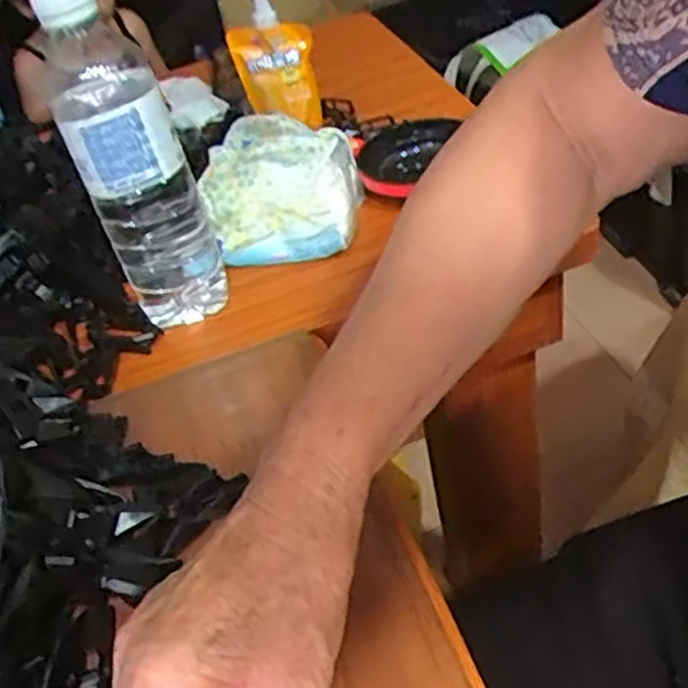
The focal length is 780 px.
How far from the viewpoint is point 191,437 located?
42.9 cm

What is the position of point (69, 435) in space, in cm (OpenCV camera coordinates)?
(-15.0, 5.0, 42.3)

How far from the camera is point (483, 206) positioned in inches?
12.60

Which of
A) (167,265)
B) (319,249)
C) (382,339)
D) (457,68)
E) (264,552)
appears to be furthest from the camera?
(457,68)

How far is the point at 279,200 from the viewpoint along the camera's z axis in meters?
0.529

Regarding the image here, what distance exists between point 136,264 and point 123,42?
69.1 centimetres

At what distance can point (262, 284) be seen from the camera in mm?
531

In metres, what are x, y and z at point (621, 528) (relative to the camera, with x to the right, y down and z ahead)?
(0.173, 0.115, 0.485)

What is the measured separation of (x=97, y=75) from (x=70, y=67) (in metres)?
0.384

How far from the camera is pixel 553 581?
0.475m

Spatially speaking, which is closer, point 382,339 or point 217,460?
point 382,339

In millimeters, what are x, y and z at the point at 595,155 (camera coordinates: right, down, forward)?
(109, -82, 339)

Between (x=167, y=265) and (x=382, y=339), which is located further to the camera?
(x=167, y=265)

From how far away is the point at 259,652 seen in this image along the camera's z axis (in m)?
0.250

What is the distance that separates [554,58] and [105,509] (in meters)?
0.292

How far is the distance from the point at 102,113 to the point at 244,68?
286mm

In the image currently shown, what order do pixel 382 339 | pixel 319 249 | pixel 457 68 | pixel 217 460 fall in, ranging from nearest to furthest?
pixel 382 339 → pixel 217 460 → pixel 319 249 → pixel 457 68

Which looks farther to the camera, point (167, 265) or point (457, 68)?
point (457, 68)

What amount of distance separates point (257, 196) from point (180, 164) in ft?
0.303

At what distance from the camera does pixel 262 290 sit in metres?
0.528

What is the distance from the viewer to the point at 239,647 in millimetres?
248

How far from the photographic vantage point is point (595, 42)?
321 millimetres

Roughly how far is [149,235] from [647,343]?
3.557ft
